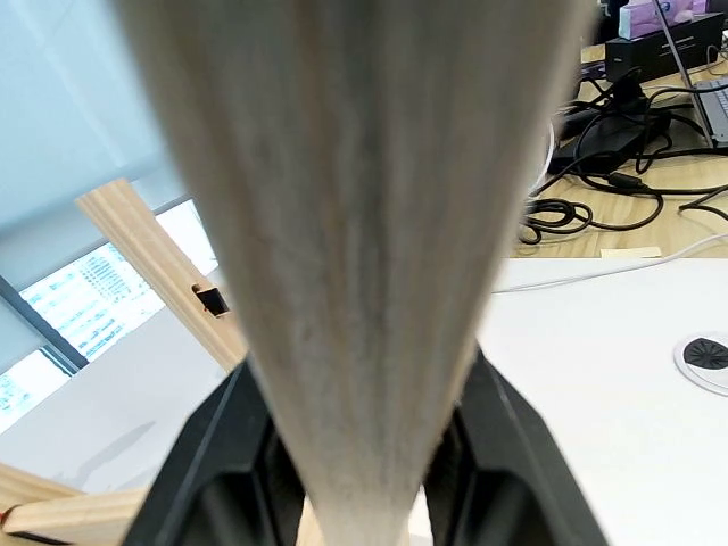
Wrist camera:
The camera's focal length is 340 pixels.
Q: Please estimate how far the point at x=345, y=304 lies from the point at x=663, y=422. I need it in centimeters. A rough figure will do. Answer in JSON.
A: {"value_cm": 27}
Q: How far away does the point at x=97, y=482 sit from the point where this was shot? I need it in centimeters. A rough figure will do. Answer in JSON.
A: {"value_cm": 35}
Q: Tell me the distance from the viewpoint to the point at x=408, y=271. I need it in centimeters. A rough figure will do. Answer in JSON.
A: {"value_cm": 5}
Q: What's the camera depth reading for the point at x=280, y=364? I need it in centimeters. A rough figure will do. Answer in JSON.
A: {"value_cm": 5}
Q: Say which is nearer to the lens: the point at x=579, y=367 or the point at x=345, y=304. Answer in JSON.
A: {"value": "point at x=345, y=304"}
